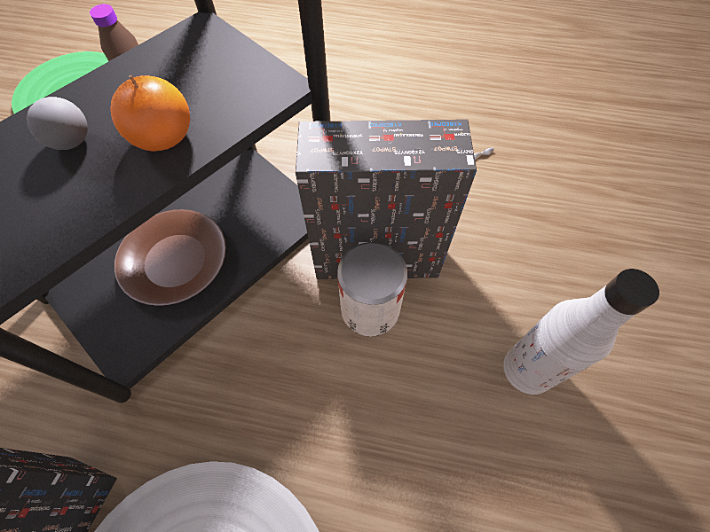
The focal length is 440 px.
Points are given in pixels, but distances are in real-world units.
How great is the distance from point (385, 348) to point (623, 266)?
338 millimetres

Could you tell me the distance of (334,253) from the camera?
1.701 feet

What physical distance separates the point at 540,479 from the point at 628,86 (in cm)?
65.2

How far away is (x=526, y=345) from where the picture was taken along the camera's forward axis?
1.483 ft

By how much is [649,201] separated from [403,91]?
16.18 inches

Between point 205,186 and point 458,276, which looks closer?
point 458,276

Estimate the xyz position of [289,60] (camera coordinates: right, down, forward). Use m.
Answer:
(-0.116, -0.364, 0.782)

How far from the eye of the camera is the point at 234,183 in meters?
0.638

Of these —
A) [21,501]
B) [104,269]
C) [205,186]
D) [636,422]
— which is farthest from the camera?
[205,186]

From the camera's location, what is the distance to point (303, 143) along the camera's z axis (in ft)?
1.326

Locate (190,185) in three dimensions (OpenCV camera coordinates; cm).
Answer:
(-14.3, -7.0, 38.2)

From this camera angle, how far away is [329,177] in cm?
39.6

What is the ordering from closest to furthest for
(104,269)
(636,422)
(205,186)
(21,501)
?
(21,501) < (636,422) < (104,269) < (205,186)

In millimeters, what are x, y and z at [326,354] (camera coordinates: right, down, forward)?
(-35, 107, 535)

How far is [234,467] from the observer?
46.2 centimetres

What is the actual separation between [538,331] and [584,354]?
0.166 feet

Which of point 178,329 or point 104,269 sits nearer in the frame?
point 178,329

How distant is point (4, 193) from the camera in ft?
1.205

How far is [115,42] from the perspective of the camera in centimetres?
61.8

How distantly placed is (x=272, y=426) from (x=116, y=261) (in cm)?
28.8

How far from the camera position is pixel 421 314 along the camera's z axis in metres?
0.557

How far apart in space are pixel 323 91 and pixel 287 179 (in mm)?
234

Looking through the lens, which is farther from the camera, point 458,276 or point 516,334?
point 458,276
